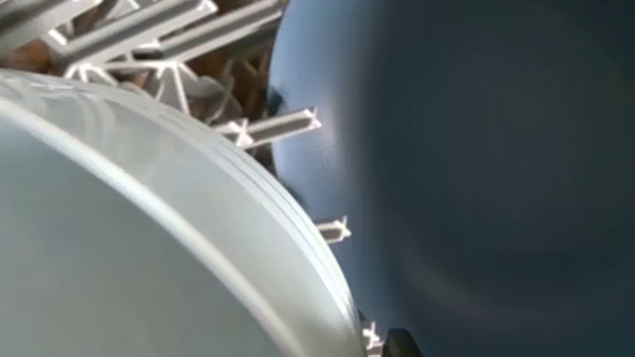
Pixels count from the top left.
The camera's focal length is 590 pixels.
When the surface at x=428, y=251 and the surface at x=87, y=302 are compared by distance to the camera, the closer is the surface at x=87, y=302.
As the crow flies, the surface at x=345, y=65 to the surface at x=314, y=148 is 44 millimeters.
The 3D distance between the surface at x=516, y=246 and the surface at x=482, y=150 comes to 45 millimeters.
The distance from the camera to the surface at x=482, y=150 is 256 millimeters.
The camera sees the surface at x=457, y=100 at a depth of 257 millimeters.
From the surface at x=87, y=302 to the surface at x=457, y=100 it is 181 millimeters.
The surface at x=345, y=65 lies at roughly 277 millimeters from the camera.
